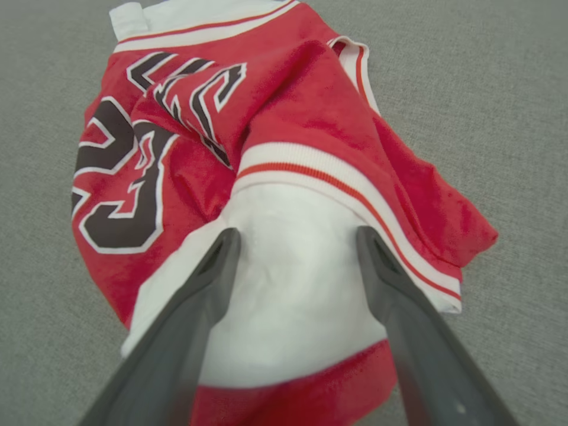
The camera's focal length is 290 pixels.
Input: Depth to point (284, 258), please. (Unit: mm) Digits only.
Output: 103
Input: Estimate the distance between the camera and point (225, 22). (Unit: mm) Digits only.
Output: 247
Input: How far is point (239, 213) away from point (53, 235)? (Unit: mm) Digits only.
Output: 158
Input: Now determine: point (53, 235) or point (291, 92), which is farther from the camera?
Output: point (53, 235)
Input: Between point (535, 139) and point (178, 324), what's closest to the camera?
Output: point (178, 324)
